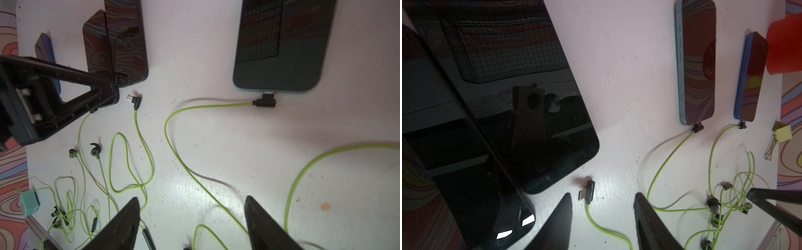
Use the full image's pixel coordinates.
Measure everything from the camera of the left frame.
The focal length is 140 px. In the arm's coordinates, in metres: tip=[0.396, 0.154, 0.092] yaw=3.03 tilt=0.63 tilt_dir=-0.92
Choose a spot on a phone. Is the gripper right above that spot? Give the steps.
Phone: pixel (281, 43)
Going straight down, the gripper lands at: (224, 169)
Error right in the picture ≈ 0.055 m
Error up in the picture ≈ 0.121 m
Picture right, in the arm's axes = (cos(yaw), sin(yaw)) = (cos(3.03), sin(3.03)) = (-0.994, 0.111)
Picture up, in the arm's axes = (-sin(yaw), cos(yaw)) = (-0.111, -0.994)
Move = error right · picture right + error up · picture up = 0.055 · (-0.994, 0.111) + 0.121 · (-0.111, -0.994) = (-0.068, -0.114) m
Target = tip + move = (0.396, 0.154) + (-0.068, -0.114) = (0.328, 0.040) m
Distance to move = √((-0.068)² + (-0.114)²) = 0.133 m
Lined up (within 0.02 m)? 0.133 ≥ 0.02, so no
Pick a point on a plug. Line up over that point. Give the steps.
Plug: pixel (265, 101)
Going straight down, the gripper lands at: (224, 169)
Error right in the picture ≈ 0.043 m
Error up in the picture ≈ 0.071 m
Picture right, in the arm's axes = (cos(yaw), sin(yaw)) = (cos(3.03), sin(3.03)) = (-0.994, 0.111)
Picture up, in the arm's axes = (-sin(yaw), cos(yaw)) = (-0.111, -0.994)
Move = error right · picture right + error up · picture up = 0.043 · (-0.994, 0.111) + 0.071 · (-0.111, -0.994) = (-0.051, -0.066) m
Target = tip + move = (0.396, 0.154) + (-0.051, -0.066) = (0.345, 0.088) m
Distance to move = √((-0.051)² + (-0.066)²) = 0.083 m
Lined up to begin with (within 0.02 m)? 0.083 ≥ 0.02, so no
